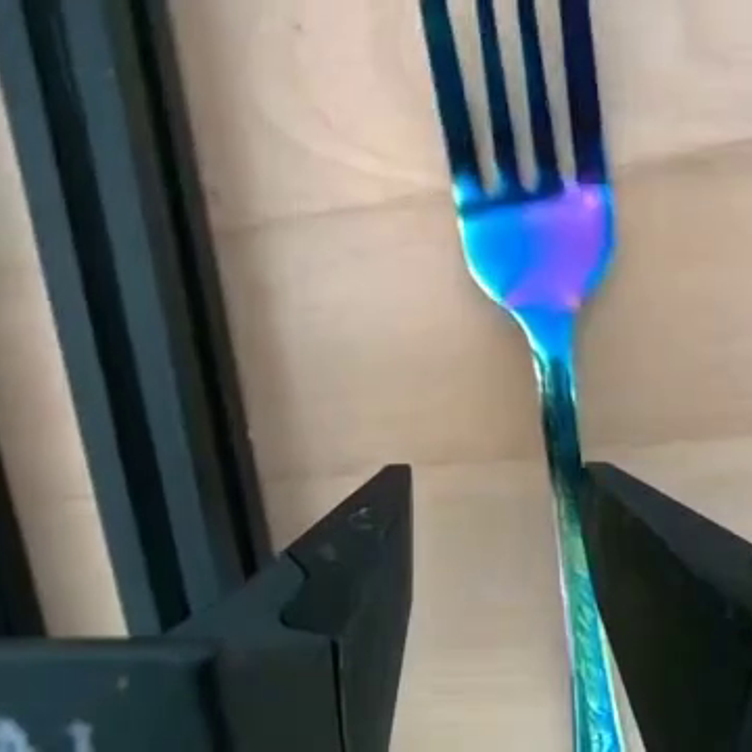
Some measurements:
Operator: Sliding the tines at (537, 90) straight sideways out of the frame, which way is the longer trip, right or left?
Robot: Left.
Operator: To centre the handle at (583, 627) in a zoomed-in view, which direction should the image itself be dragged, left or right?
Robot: Left.
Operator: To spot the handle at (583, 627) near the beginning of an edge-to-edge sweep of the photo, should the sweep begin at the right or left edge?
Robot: Right.
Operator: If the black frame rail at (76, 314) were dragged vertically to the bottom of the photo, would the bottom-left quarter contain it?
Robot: Yes.
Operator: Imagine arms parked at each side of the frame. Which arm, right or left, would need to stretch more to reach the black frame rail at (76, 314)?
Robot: Right.
